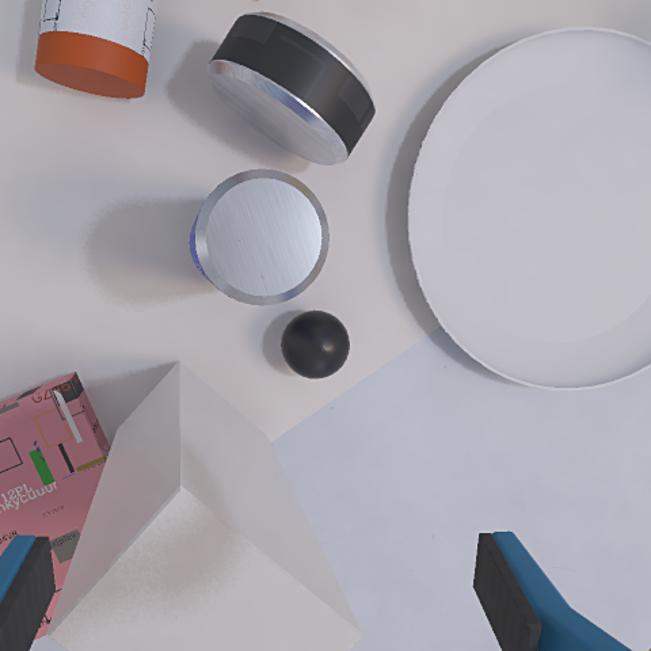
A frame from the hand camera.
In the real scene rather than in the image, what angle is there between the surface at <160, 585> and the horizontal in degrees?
0 deg

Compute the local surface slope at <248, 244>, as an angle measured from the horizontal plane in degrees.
0 deg

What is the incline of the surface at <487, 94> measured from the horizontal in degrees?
20 deg

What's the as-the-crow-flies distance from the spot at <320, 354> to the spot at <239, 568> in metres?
0.18 meters

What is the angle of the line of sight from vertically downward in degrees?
15 deg

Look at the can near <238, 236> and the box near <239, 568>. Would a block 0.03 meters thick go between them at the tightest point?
yes

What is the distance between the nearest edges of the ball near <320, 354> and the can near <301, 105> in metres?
0.08 meters

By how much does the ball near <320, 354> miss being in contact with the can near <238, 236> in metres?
0.03 meters

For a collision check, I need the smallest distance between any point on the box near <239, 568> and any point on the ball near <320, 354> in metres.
0.04 meters

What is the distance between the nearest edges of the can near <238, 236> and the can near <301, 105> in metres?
0.03 meters

